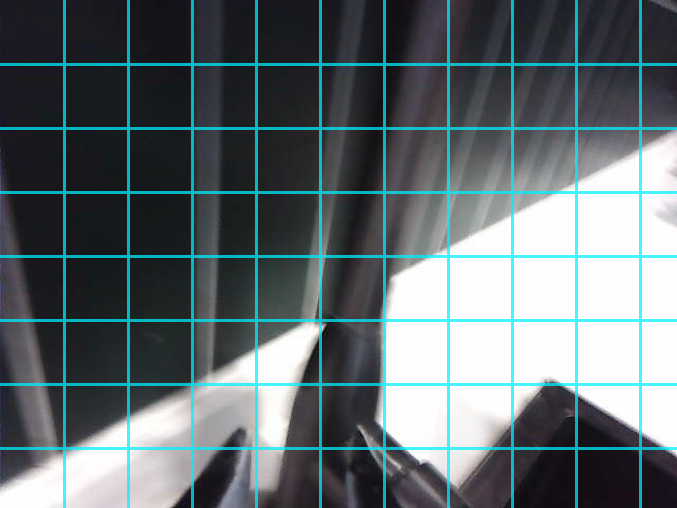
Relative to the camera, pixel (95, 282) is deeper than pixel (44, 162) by 3 centimeters.
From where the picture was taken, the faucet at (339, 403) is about 19 centimeters away.
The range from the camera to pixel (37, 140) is 15 centimeters.
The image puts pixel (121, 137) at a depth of 17 centimeters.
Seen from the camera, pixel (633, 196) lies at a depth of 88 centimeters.
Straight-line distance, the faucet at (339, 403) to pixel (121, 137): 12 centimeters.
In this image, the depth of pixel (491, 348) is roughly 42 centimeters.
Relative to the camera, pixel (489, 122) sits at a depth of 39 centimeters.
